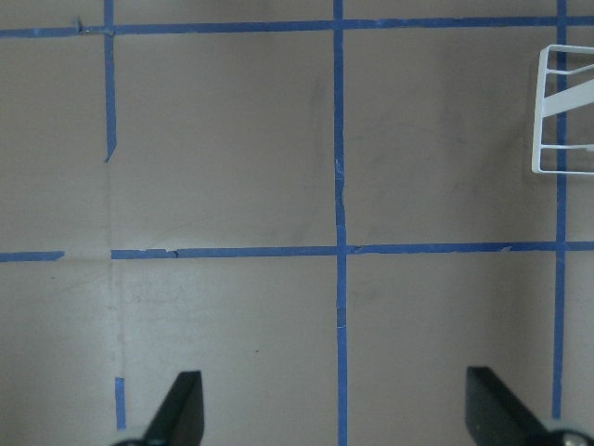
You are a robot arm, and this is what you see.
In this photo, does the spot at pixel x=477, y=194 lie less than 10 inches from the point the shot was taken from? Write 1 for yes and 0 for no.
0
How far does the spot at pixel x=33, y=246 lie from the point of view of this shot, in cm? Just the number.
47.1
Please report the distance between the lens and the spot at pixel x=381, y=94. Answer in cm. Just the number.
45.9
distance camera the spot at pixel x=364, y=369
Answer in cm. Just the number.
48.0
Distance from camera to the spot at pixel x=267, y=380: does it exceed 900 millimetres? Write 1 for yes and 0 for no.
0
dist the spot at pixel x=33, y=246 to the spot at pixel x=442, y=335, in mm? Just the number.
460
